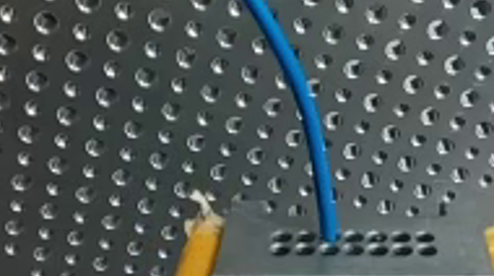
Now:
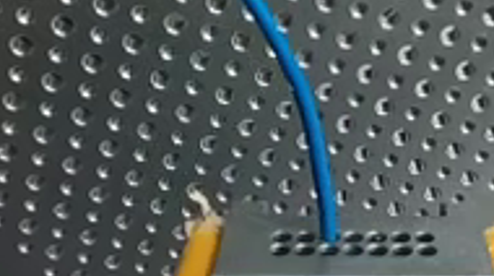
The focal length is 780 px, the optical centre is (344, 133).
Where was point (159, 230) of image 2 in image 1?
[148, 230]
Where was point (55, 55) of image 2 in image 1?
[39, 53]
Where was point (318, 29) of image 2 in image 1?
[304, 24]
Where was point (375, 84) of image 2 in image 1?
[363, 79]
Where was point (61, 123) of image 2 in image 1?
[46, 123]
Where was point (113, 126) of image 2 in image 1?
[98, 125]
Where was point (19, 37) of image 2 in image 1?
[2, 35]
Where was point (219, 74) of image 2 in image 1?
[205, 71]
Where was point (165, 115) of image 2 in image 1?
[151, 113]
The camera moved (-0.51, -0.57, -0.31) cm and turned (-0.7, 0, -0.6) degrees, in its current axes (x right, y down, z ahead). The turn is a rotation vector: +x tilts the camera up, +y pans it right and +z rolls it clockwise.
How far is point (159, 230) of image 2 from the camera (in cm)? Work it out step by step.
In image 1: (148, 230)
Lens distortion: small
Corrected for the turn = (148, 230) rotated by (0.7, 0, 0.6) degrees = (147, 218)
Shift in x = 147 - 159 = -12 px
Pixels from centre = 147 - 344 = -197 px
Depth = (focal length * move right - pixels from centre * move ahead) / shift = (780 * (-0.51) - (-197) * (-0.31)) / (-12) = (-397.8 - 61.07) / (-12) = -458.87 / (-12) = 38.2 cm
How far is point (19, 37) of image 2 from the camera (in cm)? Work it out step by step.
In image 1: (2, 35)
Lens distortion: small
Corrected for the turn = (2, 35) rotated by (0.7, 0, 0.6) degrees = (3, 22)
Shift in x = 3 - 19 = -16 px
Pixels from centre = 3 - 344 = -341 px
Depth = (focal length * move right - pixels from centre * move ahead) / shift = (780 * (-0.51) - (-341) * (-0.31)) / (-16) = (-397.8 - 105.71) / (-16) = -503.51 / (-16) = 31.5 cm
